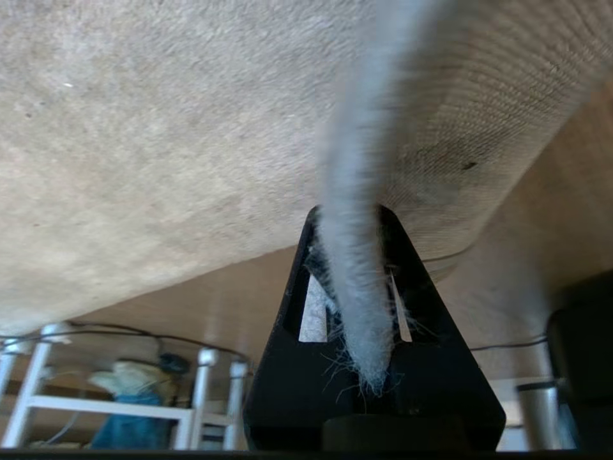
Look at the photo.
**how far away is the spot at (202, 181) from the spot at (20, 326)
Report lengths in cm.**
84.3 centimeters.

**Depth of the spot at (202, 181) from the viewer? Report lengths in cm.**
39.9 centimeters.

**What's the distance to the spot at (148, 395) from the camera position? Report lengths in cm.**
132.4 centimeters.

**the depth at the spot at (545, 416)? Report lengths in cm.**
122.8 centimeters.

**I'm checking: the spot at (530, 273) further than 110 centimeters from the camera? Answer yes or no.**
No.

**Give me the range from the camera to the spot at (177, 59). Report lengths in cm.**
27.6 centimeters.

